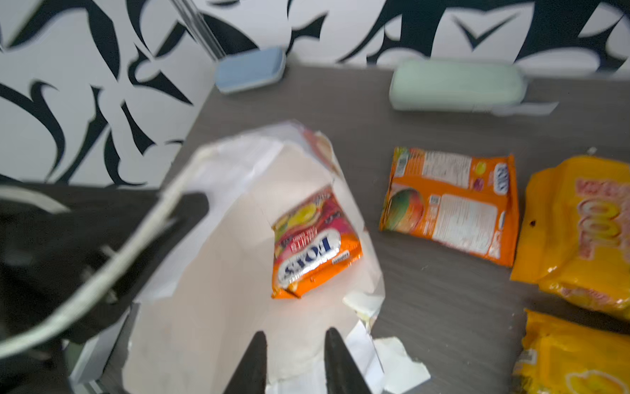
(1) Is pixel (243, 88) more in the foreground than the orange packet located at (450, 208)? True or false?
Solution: false
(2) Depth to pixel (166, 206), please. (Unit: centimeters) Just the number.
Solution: 11.2
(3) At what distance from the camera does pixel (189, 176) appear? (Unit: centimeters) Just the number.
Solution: 12.3
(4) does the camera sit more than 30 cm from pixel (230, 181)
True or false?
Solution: false
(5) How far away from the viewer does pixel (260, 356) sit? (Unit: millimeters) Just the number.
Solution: 74
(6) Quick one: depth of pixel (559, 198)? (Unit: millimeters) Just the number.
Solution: 276
